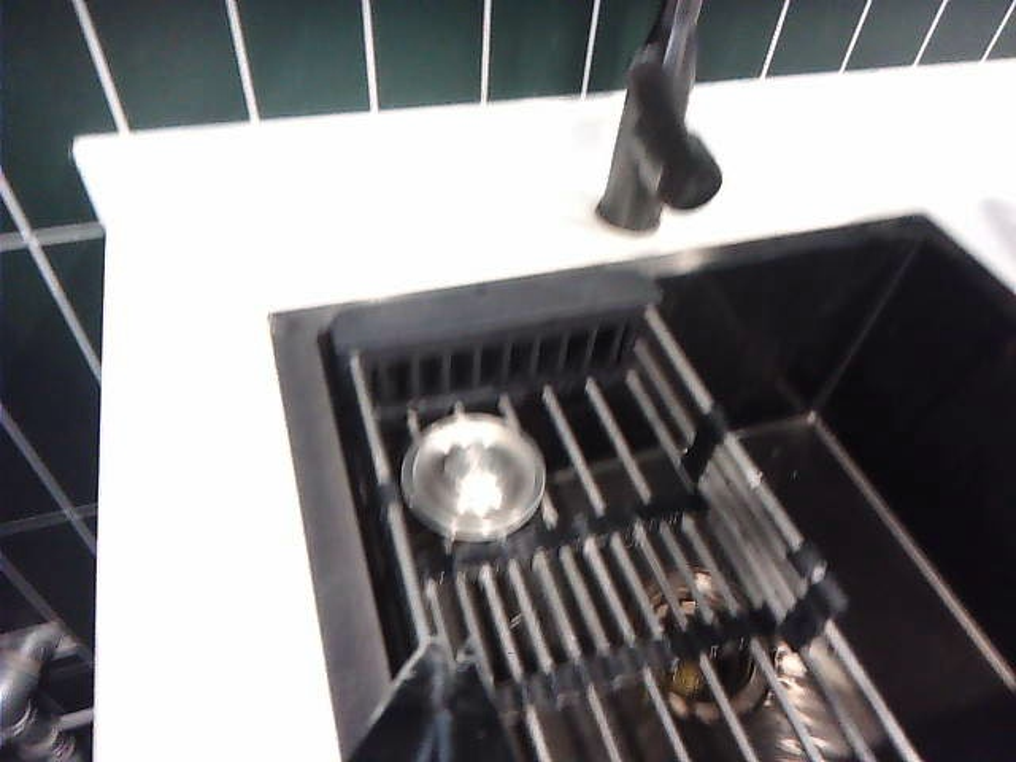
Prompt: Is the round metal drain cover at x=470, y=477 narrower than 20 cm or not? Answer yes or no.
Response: Yes.

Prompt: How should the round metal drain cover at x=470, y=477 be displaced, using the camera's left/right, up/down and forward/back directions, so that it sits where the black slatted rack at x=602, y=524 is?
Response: Right: 7.9 cm / down: 2.9 cm / forward: 0.2 cm.

